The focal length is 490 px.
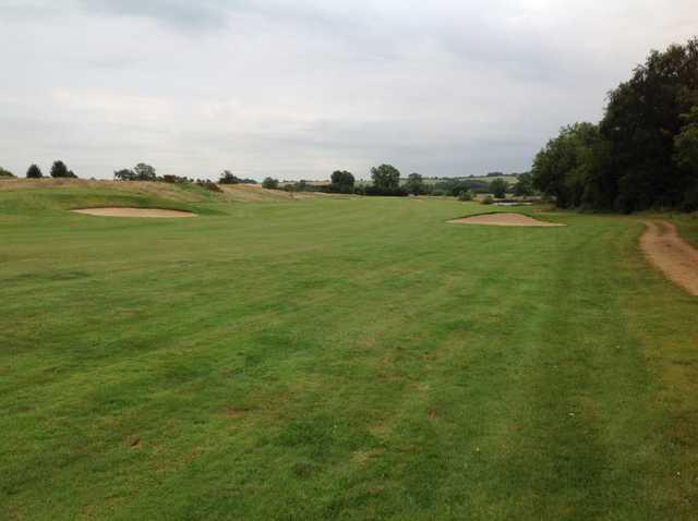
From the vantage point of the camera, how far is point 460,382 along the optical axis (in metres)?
5.86

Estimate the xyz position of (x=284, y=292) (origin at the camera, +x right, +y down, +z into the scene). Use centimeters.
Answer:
(-134, 67, 1018)

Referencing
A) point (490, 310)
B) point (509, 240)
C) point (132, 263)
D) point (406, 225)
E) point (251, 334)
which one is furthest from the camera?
point (406, 225)

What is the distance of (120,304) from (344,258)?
751cm

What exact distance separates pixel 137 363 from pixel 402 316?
177 inches

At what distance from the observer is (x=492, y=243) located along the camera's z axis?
20.9 metres

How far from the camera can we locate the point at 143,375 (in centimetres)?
568

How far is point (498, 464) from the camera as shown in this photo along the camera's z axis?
417 centimetres

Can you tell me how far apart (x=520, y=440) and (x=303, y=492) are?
2.12 metres

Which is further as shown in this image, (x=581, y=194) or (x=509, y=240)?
(x=581, y=194)

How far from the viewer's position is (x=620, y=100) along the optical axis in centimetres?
4869

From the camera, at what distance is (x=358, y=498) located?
3678 millimetres

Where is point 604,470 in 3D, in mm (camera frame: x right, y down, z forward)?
(2133, 1751, 4098)

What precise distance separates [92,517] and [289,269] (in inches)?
376

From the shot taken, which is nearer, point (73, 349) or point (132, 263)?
point (73, 349)

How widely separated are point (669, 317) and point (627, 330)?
4.90 ft

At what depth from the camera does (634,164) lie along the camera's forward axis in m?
49.0

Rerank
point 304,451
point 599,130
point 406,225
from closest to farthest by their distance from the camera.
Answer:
point 304,451 < point 406,225 < point 599,130

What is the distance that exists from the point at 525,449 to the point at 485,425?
1.57 ft

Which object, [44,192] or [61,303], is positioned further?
[44,192]

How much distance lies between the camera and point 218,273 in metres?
11.9

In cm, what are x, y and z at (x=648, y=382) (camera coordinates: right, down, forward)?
(362, 147, 594)

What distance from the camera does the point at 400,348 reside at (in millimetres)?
7031
